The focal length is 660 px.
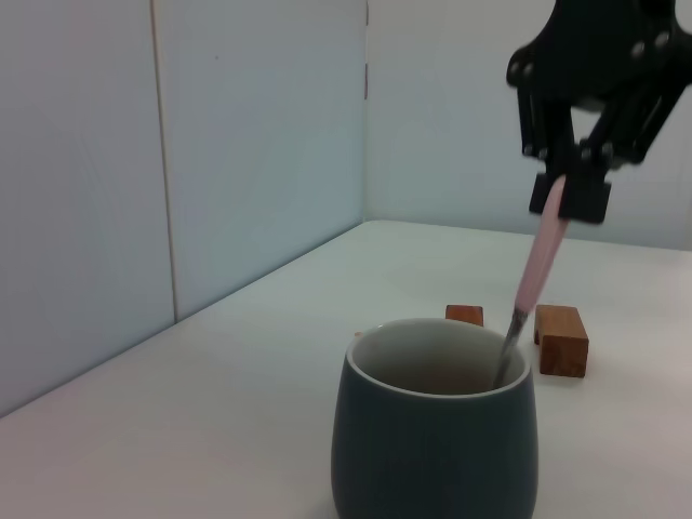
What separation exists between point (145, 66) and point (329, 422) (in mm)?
278

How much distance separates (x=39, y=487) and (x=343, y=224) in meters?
0.533

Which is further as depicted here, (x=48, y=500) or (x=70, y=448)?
(x=70, y=448)

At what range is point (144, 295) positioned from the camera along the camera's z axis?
0.504m

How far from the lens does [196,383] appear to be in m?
0.449

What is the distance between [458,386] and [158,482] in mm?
165

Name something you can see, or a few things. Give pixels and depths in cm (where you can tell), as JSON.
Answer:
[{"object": "spoon", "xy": [536, 258]}, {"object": "cup", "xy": [433, 433], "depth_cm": 24.4}]

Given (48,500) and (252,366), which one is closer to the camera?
(48,500)

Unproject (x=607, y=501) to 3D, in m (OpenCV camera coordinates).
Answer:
(0.131, 0.117, 0.326)

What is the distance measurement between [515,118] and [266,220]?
13.08 inches

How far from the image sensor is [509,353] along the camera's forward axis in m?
0.280

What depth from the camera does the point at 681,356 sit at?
1.574 feet

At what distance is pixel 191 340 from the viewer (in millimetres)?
515

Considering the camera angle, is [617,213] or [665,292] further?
[617,213]

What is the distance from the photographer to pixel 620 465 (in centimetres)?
35.4

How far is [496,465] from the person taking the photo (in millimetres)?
247

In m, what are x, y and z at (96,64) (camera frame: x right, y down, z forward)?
(-0.156, -0.128, 0.428)

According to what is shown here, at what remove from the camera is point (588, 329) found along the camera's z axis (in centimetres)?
52.7
